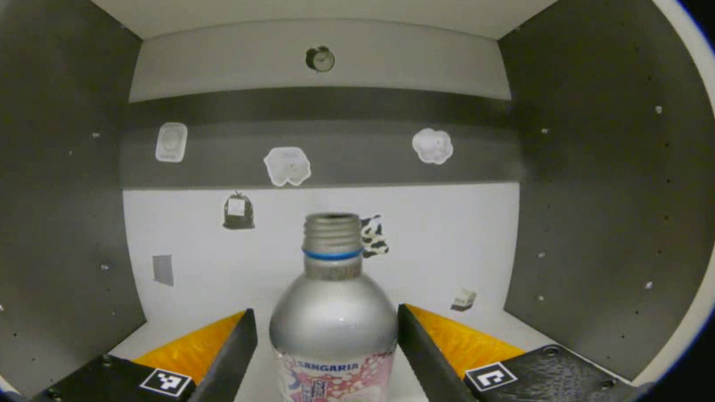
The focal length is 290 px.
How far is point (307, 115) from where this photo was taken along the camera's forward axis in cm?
26.6

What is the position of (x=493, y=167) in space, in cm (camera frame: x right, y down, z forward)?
(16.3, -4.3, 30.7)

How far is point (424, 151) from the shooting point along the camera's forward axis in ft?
0.951

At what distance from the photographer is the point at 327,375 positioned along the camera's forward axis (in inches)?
4.33

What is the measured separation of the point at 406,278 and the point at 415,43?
30.7 cm

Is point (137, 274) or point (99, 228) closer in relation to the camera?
point (99, 228)

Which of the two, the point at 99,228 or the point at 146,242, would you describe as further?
the point at 146,242

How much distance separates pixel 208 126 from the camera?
250 mm

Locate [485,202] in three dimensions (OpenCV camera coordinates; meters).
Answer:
(0.152, 0.004, 0.309)

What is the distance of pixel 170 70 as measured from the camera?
0.234 metres

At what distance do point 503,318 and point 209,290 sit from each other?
14.80 inches

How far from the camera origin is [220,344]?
106mm

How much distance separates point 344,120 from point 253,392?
32.5 cm

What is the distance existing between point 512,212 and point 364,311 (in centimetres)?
27.7

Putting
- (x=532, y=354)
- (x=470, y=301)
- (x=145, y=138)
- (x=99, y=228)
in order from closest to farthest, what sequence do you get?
(x=532, y=354)
(x=99, y=228)
(x=145, y=138)
(x=470, y=301)

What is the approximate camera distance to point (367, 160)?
0.921 ft

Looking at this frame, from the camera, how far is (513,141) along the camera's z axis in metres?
0.309

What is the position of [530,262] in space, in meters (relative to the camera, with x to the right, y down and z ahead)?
(0.215, 0.088, 0.293)

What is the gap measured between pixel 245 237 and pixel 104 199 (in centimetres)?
16.5

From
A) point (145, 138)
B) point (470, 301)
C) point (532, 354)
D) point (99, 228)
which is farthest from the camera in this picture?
point (470, 301)

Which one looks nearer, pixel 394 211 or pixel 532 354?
pixel 532 354

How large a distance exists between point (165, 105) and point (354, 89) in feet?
0.689

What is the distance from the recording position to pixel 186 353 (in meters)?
0.090
